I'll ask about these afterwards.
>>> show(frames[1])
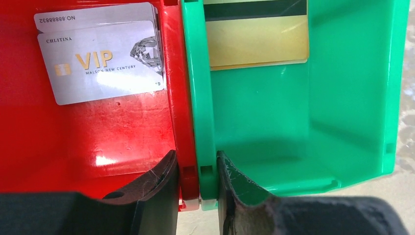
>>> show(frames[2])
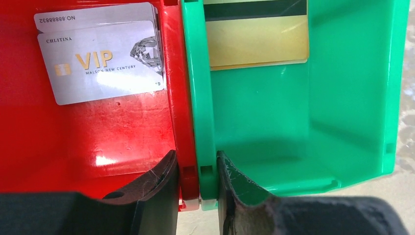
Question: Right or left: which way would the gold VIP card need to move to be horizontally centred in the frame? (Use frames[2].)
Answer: right

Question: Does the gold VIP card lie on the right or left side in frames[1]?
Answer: left

